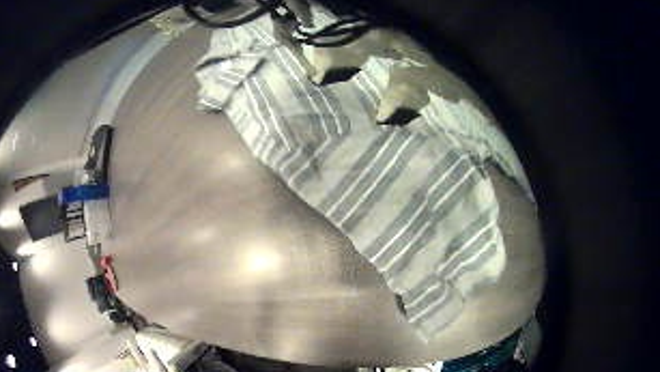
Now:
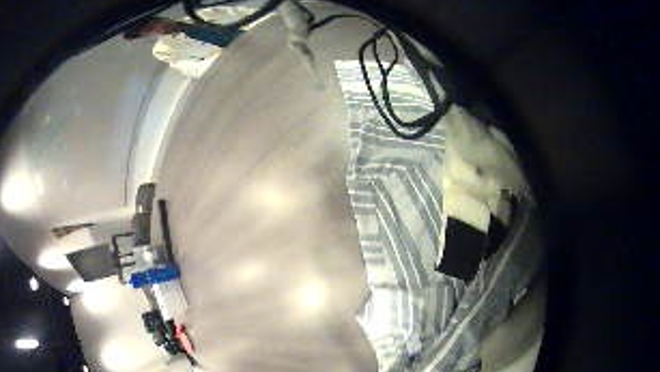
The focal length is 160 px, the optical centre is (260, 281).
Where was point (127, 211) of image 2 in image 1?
[82, 160]
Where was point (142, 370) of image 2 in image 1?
[89, 339]
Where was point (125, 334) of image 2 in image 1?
[71, 301]
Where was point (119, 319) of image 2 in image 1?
[65, 285]
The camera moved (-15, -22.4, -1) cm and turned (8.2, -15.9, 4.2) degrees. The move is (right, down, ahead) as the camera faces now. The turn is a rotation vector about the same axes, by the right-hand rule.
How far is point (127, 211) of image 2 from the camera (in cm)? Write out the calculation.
Same point in image 1: (82, 160)
Lens distortion: too large to triangulate
Depth by eye ≈ 182.4 cm
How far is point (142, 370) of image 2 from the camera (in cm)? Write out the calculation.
Same point in image 1: (89, 339)
Lens distortion: too large to triangulate
Depth by eye ≈ 334.8 cm
